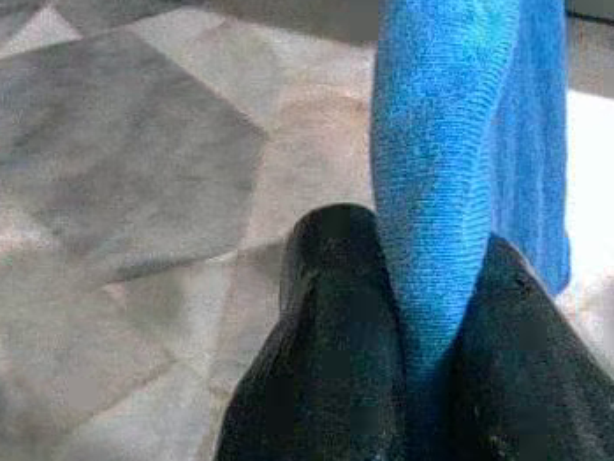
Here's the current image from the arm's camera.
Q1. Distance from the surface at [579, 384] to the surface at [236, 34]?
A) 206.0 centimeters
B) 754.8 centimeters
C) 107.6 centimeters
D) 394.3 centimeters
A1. C

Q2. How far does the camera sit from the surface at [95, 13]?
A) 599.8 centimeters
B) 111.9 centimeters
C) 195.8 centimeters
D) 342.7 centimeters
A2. B

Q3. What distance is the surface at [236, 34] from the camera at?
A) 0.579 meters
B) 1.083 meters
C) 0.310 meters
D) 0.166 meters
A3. B

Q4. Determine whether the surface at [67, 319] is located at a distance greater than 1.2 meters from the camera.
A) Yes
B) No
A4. B

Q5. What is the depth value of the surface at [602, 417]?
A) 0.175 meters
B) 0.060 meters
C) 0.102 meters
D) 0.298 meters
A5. B

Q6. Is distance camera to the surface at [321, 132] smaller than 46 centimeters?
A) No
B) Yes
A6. A

